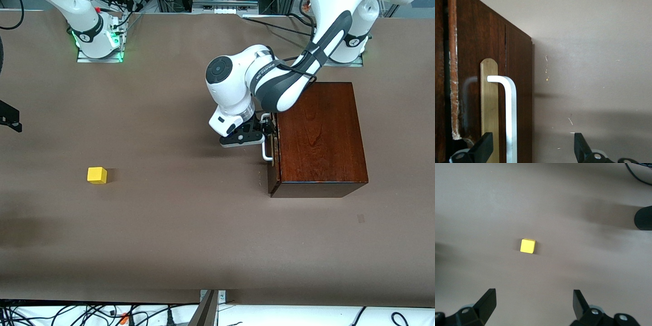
In the comparison between the handle at (511, 121) and the spot at (570, 10), the closer to the camera is the handle at (511, 121).
The range from the camera to the spot at (589, 159) is 10.0 cm.
Depth comparison of the spot at (447, 72) and the spot at (511, 45): the farther is the spot at (511, 45).
In the depth comparison of the spot at (458, 125) and the spot at (596, 73), the closer one is the spot at (458, 125).
The distance from the camera to the spot at (626, 133) is 25.3 cm.
The spot at (511, 45) and the handle at (511, 121) sit about 12.1 cm from each other.
